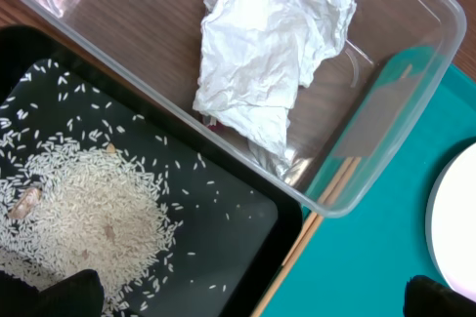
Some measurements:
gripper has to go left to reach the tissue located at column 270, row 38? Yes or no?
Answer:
no
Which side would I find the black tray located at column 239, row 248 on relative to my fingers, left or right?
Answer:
left
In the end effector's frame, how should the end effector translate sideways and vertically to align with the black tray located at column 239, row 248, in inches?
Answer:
0.6in left and 4.5in down
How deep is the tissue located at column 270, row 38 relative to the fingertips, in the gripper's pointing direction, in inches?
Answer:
8.0in
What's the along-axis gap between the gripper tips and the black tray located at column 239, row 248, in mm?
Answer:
161mm
